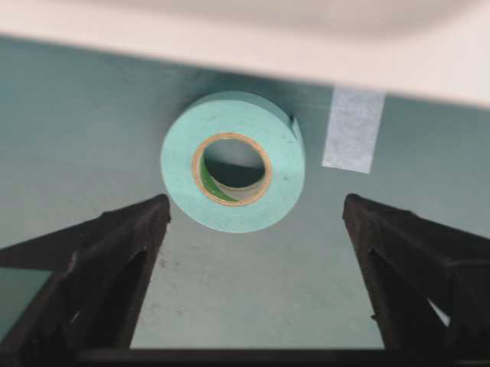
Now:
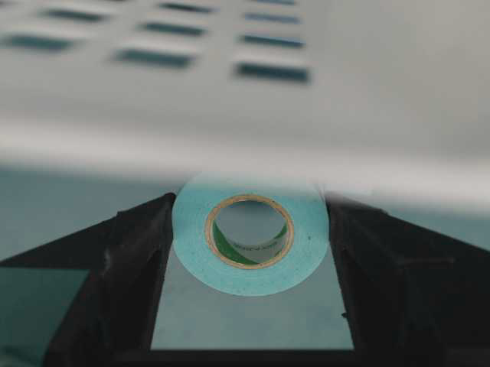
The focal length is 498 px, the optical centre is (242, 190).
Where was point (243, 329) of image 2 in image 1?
[242, 306]
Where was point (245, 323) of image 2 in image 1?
[244, 299]
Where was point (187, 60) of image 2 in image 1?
out of view
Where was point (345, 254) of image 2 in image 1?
on the gripper
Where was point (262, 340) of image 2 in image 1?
[260, 318]
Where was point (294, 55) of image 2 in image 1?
out of view
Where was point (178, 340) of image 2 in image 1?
[178, 312]
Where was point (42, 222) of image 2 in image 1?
[51, 185]
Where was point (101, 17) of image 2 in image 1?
out of view
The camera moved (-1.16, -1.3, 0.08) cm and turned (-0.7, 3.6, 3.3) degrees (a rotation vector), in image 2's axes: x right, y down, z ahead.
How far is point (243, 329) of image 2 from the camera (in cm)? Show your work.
In image 1: (242, 306)
Lens distortion: small
Without the rotation = (242, 306) rotated by (0.7, -3.6, -3.3) degrees = (217, 300)
Shift in y = 300 - 329 = -29 px
Pixels from centre = 300 - 190 = 110 px
Depth = (focal length × move down - pixels from centre × move ahead) / shift = (498 × (-1.3) - 110 × 0.08) / (-29) = (-647.4 - 8.8) / (-29) = -656.2 / (-29) = 22.6 cm
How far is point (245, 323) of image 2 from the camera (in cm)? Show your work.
In image 1: (244, 299)
Lens distortion: small
Without the rotation = (244, 299) rotated by (0.7, -3.6, -3.3) degrees = (219, 293)
Shift in y = 293 - 323 = -30 px
Pixels from centre = 293 - 190 = 103 px
Depth = (focal length × move down - pixels from centre × move ahead) / shift = (498 × (-1.3) - 103 × 0.08) / (-30) = (-647.4 - 8.24) / (-30) = -655.64 / (-30) = 21.9 cm
